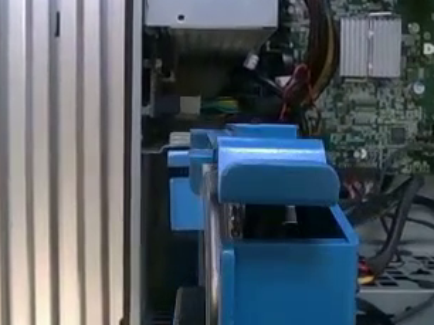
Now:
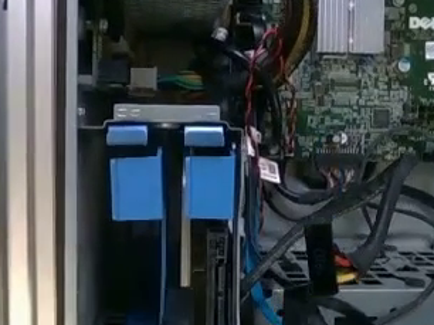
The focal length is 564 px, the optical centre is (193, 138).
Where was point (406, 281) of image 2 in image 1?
[419, 283]
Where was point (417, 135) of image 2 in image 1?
[431, 151]
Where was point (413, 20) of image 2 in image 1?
[427, 46]
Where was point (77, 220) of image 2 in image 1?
[140, 231]
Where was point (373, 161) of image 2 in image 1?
[390, 174]
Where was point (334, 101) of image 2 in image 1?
[354, 120]
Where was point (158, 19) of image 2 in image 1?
[199, 51]
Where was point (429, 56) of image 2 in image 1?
out of view
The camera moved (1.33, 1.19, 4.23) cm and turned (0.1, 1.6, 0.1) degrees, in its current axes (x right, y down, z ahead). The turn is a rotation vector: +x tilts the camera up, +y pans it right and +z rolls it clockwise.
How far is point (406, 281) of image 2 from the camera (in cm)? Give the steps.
In image 1: (419, 283)
Lens distortion: small
Without the rotation = (419, 283) rotated by (-0.1, -1.6, -0.1) degrees = (401, 282)
Parallax in x = 401 − 406 = -5 px, too small to triangulate
Estimated depth ≈ 31.0 cm
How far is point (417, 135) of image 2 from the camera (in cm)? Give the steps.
In image 1: (431, 151)
Lens distortion: small
Without the rotation = (431, 151) rotated by (-0.1, -1.6, -0.1) degrees = (413, 151)
Parallax in y = 151 − 135 = 16 px
Pixels from centre = 151 − 138 = 13 px
Depth = (focal length × move down − pixels from centre × move ahead) / parallax = (564 × 1.19 − 13 × 4.23) / 16 = (671.16 − 54.99) / 16 = 616.17 / 16 = 38.5 cm
